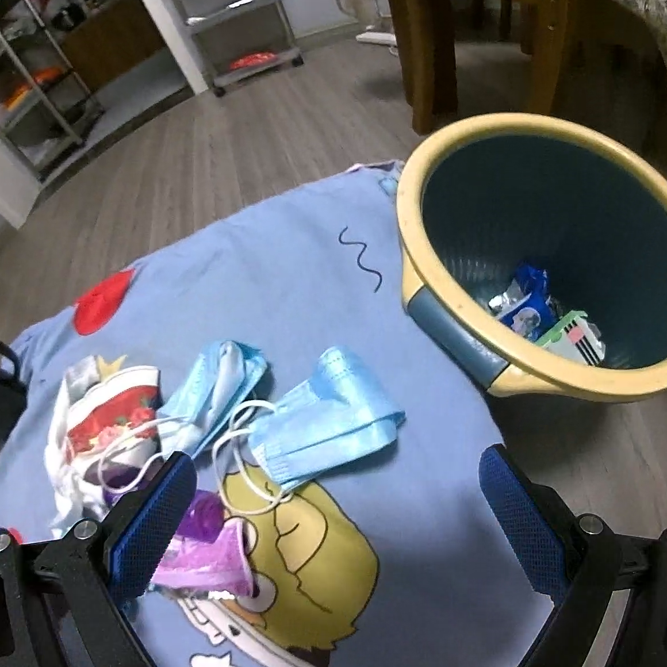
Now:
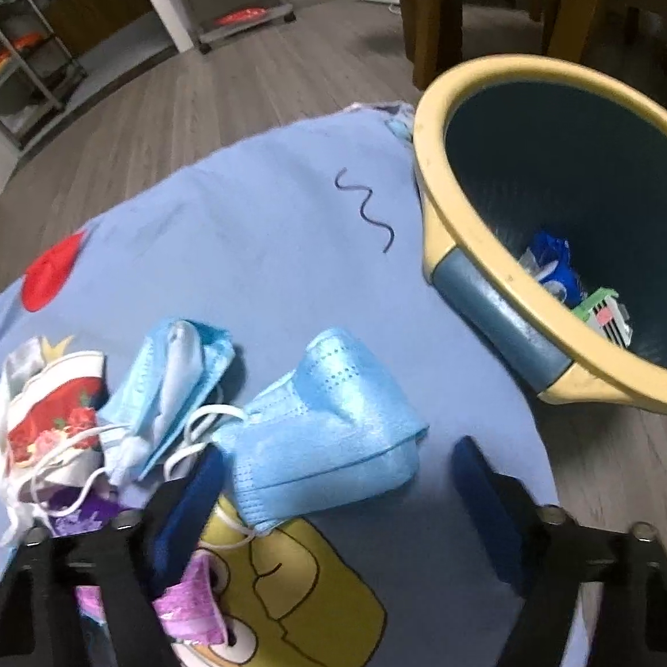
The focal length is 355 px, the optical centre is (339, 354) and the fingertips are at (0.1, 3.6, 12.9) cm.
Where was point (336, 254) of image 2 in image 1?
[339, 293]
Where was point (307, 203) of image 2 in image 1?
[318, 254]
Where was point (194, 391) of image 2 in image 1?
[238, 392]
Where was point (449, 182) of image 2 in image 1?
[420, 237]
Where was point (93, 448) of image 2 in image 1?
[151, 438]
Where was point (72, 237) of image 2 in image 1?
[121, 273]
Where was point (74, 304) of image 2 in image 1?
[126, 329]
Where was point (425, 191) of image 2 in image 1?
[403, 244]
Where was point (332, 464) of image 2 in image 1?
[335, 433]
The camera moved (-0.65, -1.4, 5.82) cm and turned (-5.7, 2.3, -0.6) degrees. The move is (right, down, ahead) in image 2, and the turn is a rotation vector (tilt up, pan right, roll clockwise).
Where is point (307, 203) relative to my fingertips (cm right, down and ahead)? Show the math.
Same point in image 1: (318, 254)
Lens distortion: too large to triangulate
Depth by eye ~ 17.4 cm
Right of the camera ~ -1.7 cm
Down from the camera ~ -7.9 cm
Offset = (right, down, depth) - fingertips = (-1.7, -7.9, 17.4) - (0.1, 3.6, 12.9) = (-1.8, -11.5, 4.5) cm
Is that point where the fingertips would close? no
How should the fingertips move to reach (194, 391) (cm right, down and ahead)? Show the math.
Same point in image 1: (238, 392)
Lens distortion: small
Corrected for the turn = (238, 392) rotated by (5.7, -2.3, 0.6) degrees = (223, 356)
Shift in y = 356 - 391 = -35 px
Pixels from centre = 356 - 354 = 2 px
Depth = (focal length * move down - pixels from centre * move ahead) / shift = (355 * (-1.4) - 2 * 5.82) / (-35) = (-497 - 11.64) / (-35) = -508.64 / (-35) = 14.5 cm
Right of the camera ~ -6.3 cm
Down from the camera ~ 1.6 cm
Offset = (right, down, depth) - fingertips = (-6.3, 1.6, 14.5) - (0.1, 3.6, 12.9) = (-6.4, -2.0, 1.6) cm
Is that point where the fingertips would close? no
